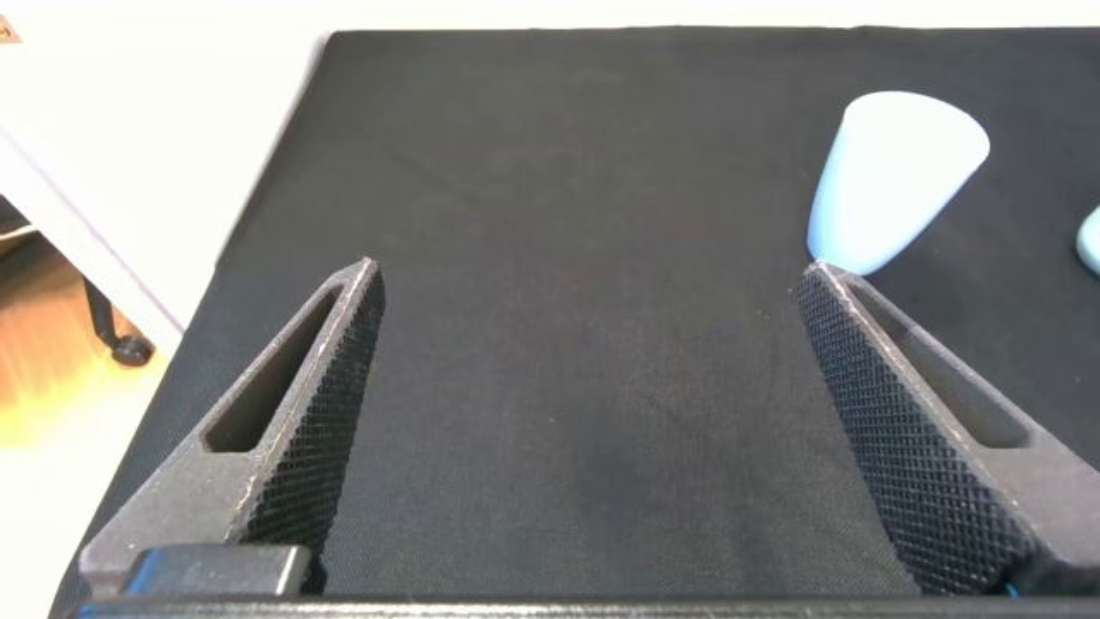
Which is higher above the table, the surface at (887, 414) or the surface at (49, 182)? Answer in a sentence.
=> The surface at (887, 414) is higher.
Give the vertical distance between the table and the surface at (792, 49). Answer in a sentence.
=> Its height is 0.0 cm.
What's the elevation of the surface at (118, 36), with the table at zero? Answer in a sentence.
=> Its height is 12.2 cm.
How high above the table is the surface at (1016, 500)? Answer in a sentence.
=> Its height is 23.1 cm.
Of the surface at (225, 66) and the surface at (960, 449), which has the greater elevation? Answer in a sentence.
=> It's the surface at (960, 449).
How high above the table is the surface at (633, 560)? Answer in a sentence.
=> It's 0.0 cm up.
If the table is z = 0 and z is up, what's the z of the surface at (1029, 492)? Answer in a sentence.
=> It's 23.1 cm up.
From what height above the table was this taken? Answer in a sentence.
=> It's 30.1 cm up.
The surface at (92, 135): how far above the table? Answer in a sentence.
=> It's 9.2 cm up.
